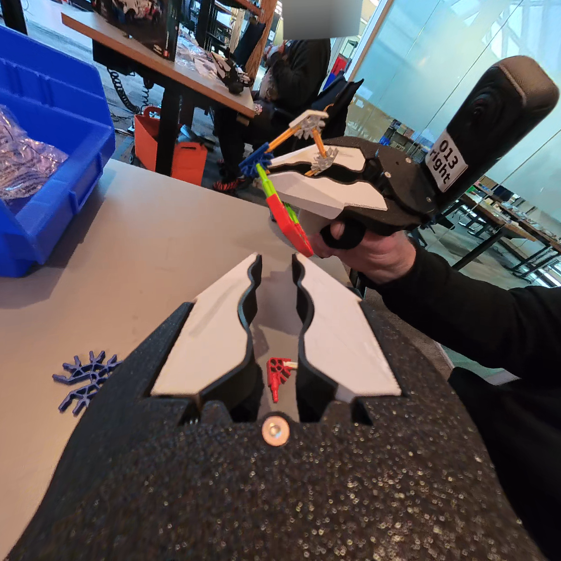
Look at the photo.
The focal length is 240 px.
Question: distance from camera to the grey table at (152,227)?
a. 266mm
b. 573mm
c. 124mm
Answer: a.

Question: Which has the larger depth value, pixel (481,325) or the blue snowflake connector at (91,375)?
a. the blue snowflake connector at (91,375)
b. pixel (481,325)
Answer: b.

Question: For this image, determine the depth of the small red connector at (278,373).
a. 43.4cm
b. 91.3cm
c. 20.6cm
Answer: c.

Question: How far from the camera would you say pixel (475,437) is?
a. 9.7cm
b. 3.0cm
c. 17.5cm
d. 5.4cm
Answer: d.

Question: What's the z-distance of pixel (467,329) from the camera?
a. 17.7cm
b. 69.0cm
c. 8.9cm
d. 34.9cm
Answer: d.

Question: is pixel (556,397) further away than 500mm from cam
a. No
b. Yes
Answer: a.

